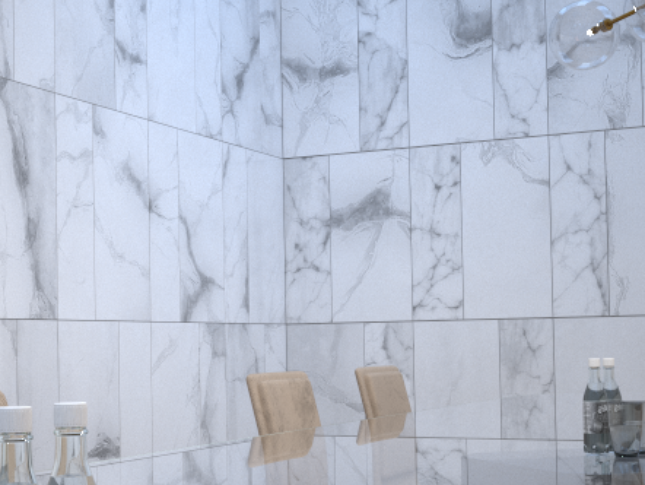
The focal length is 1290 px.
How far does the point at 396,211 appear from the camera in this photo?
31.0 feet

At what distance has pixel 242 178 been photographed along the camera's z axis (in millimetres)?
9191

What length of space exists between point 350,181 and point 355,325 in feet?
3.46

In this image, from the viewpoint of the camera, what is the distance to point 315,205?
9707 millimetres

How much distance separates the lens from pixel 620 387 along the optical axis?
8759 mm

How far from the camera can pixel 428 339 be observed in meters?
9.30

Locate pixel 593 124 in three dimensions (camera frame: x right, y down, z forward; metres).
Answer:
(1.81, -0.79, 8.95)

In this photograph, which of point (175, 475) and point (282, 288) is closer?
point (175, 475)

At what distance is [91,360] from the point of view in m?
7.27

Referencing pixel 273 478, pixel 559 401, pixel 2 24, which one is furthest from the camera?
pixel 2 24

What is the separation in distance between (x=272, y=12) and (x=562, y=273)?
115 inches

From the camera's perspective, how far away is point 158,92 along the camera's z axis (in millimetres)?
8139

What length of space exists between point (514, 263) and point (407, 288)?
789 millimetres

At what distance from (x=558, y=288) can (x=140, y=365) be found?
2.98 m

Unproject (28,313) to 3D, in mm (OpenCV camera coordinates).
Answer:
(-1554, 373, 6739)

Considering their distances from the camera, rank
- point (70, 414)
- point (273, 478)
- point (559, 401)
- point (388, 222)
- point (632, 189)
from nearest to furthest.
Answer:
point (70, 414) → point (273, 478) → point (559, 401) → point (632, 189) → point (388, 222)

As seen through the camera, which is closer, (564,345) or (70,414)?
(70,414)

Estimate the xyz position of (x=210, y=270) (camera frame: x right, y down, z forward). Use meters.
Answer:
(-0.75, 0.19, 8.67)

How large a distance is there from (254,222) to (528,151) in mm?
1979

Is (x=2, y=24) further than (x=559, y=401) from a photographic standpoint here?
Yes

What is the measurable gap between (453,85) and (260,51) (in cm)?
142

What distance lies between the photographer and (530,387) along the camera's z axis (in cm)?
899

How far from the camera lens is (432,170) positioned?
9368 millimetres
